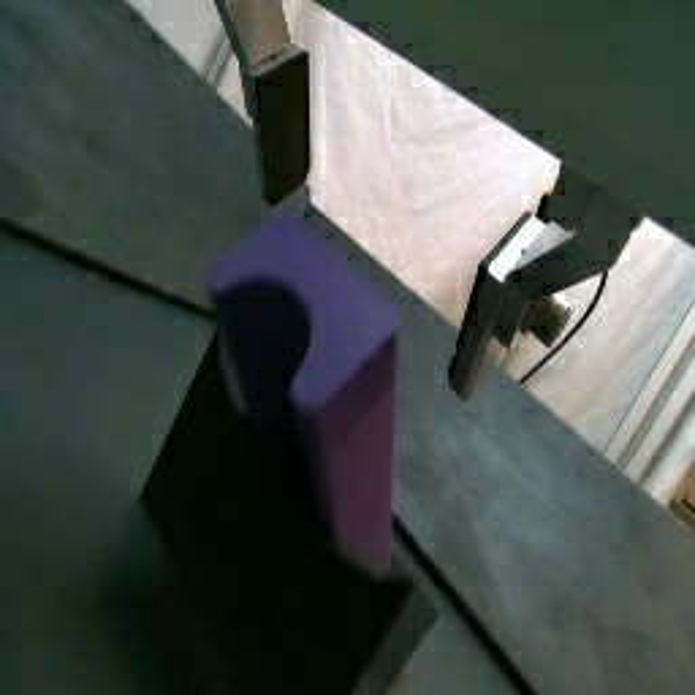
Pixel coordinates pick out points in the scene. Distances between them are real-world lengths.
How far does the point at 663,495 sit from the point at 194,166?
561mm

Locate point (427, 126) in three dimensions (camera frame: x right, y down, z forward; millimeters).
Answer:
(147, -281, 709)

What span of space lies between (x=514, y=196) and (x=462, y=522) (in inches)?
15.76

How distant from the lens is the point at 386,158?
72.4cm

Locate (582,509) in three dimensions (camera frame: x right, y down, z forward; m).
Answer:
(0.221, 0.108, 0.384)

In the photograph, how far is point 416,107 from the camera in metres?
0.725

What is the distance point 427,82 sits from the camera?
0.721 meters

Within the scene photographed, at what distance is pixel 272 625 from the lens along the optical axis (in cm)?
15.8

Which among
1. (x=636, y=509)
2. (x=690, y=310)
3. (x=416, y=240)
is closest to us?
(x=636, y=509)

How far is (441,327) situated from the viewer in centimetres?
51.2

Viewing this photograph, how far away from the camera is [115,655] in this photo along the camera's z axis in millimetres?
142

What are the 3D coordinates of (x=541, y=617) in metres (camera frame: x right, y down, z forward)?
(0.159, 0.157, 0.330)

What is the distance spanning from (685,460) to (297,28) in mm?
848

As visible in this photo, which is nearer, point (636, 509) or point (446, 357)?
point (636, 509)

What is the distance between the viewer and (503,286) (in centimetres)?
10.6

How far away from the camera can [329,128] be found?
0.787 m

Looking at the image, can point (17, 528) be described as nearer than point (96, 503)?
Yes

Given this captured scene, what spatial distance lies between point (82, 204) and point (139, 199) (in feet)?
0.182

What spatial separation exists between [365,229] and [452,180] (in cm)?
14.9

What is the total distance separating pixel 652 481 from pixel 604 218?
0.472m

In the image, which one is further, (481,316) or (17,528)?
(17,528)

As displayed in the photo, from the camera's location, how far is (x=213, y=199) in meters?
0.476

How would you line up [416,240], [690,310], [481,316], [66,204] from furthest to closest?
[416,240] → [690,310] → [66,204] → [481,316]
